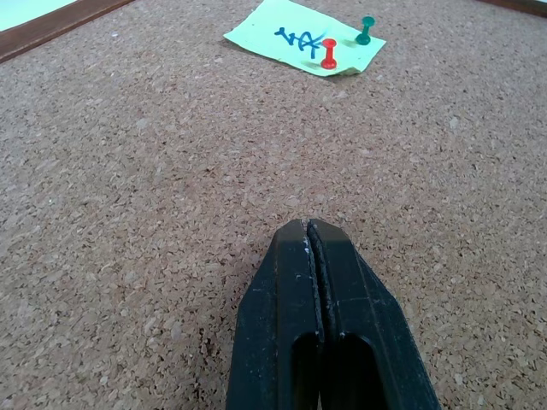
(1) What's the camera depth reading for the green pushpin near [367, 24]? No need to be exact. Reply in plain English.
Solution: It's 174 millimeters away.
(2) Can you tell me which is farther away, the point at [300, 84] or the point at [308, 312]? Reply in plain English.
Solution: The point at [300, 84] is the farther one.
(3) I'm trying to figure out how much farther back the red pushpin near [329, 54] is than the point at [398, 170]. Any idea? No need to be exact. Reply in plain English.
Solution: It's 41 millimeters deeper.
(4) What is the Euclidean distance between the red pushpin near [329, 54] and the point at [279, 149]? No need to be exact. Reply in plain English.
Solution: Best guess: 72 millimeters.
(5) Of the two, the point at [297, 193] and the point at [36, 383], which one is farther back? Reply in plain English.
Solution: The point at [297, 193], I'd say.
(6) Which one is farther, camera-wise: the point at [471, 292] or the point at [279, 149]? Reply in plain English.
Solution: The point at [279, 149] is deeper.
(7) What's the 3D distance the point at [308, 312] to the green pushpin near [367, 24]? No need to be exact. Reply in plain English.
Solution: It's about 164 millimeters.
